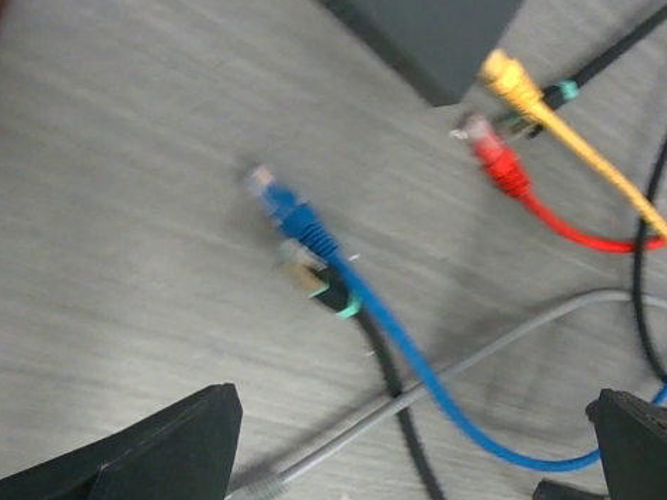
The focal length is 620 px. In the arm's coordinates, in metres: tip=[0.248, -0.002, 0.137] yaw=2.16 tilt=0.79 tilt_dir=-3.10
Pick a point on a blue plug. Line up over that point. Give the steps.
Blue plug: at (286, 205)
Where the gripper would land: (275, 306)
Offset right in the picture ≈ 0.002 m
Offset up in the picture ≈ 0.043 m
Picture right, in the arm's axes = (cos(yaw), sin(yaw)) = (cos(2.16), sin(2.16)) = (-0.556, 0.831)
Picture up, in the arm's axes = (-sin(yaw), cos(yaw)) = (-0.831, -0.556)
Move = offset right * picture right + offset up * picture up = 0.002 * (-0.556, 0.831) + 0.043 * (-0.831, -0.556) = (-0.037, -0.022) m
Target = tip + move = (0.248, -0.002) + (-0.037, -0.022) = (0.211, -0.024) m
Distance to move = sqrt((-0.037)^2 + (-0.022)^2) = 0.043 m
Lined up already (within 0.02 m)? 0.043 >= 0.02, so no
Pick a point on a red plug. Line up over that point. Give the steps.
Red plug: at (493, 147)
Where the gripper would land: (275, 306)
Offset right in the picture ≈ 0.101 m
Offset up in the picture ≈ 0.067 m
Picture right, in the arm's axes = (cos(yaw), sin(yaw)) = (cos(2.16), sin(2.16)) = (-0.556, 0.831)
Picture up, in the arm's axes = (-sin(yaw), cos(yaw)) = (-0.831, -0.556)
Move = offset right * picture right + offset up * picture up = 0.101 * (-0.556, 0.831) + 0.067 * (-0.831, -0.556) = (-0.112, 0.047) m
Target = tip + move = (0.248, -0.002) + (-0.112, 0.047) = (0.136, 0.045) m
Distance to move = sqrt((-0.112)^2 + 0.047^2) = 0.121 m
Lined up already (within 0.02 m)? 0.121 >= 0.02, so no
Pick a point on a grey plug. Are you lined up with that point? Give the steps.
Grey plug: at (250, 493)
Where the gripper would land: (275, 306)
Offset right in the picture ≈ -0.016 m
Offset up in the picture ≈ -0.080 m
Picture right, in the arm's axes = (cos(yaw), sin(yaw)) = (cos(2.16), sin(2.16)) = (-0.556, 0.831)
Picture up, in the arm's axes = (-sin(yaw), cos(yaw)) = (-0.831, -0.556)
Move = offset right * picture right + offset up * picture up = -0.016 * (-0.556, 0.831) + (-0.080) * (-0.831, -0.556) = (0.075, 0.031) m
Target = tip + move = (0.248, -0.002) + (0.075, 0.031) = (0.323, 0.029) m
Distance to move = sqrt(0.075^2 + 0.031^2) = 0.081 m
Lined up (within 0.02 m)? 0.081 >= 0.02, so no
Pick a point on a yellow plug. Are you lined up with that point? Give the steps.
Yellow plug: at (510, 79)
Where the gripper would land: (275, 306)
Offset right in the picture ≈ 0.102 m
Offset up in the picture ≈ 0.095 m
Picture right, in the arm's axes = (cos(yaw), sin(yaw)) = (cos(2.16), sin(2.16)) = (-0.556, 0.831)
Picture up, in the arm's axes = (-sin(yaw), cos(yaw)) = (-0.831, -0.556)
Move = offset right * picture right + offset up * picture up = 0.102 * (-0.556, 0.831) + 0.095 * (-0.831, -0.556) = (-0.136, 0.032) m
Target = tip + move = (0.248, -0.002) + (-0.136, 0.032) = (0.112, 0.030) m
Distance to move = sqrt((-0.136)^2 + 0.032^2) = 0.140 m
Lined up (within 0.02 m)? 0.140 >= 0.02, so no
